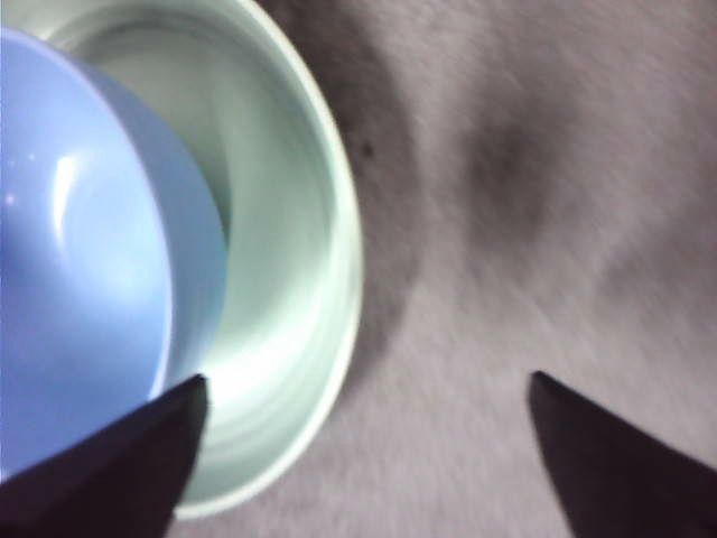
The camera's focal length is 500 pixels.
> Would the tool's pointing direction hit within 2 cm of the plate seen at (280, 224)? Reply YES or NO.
NO
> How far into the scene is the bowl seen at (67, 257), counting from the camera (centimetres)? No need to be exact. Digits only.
20
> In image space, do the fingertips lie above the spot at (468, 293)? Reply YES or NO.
NO
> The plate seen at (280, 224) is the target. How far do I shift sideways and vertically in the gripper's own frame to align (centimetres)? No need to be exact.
3 to the left, then 2 up
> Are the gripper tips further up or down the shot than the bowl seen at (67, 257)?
down
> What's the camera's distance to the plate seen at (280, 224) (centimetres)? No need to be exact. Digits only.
18
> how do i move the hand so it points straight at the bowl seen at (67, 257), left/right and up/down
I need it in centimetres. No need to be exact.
12 to the left, then 0 up
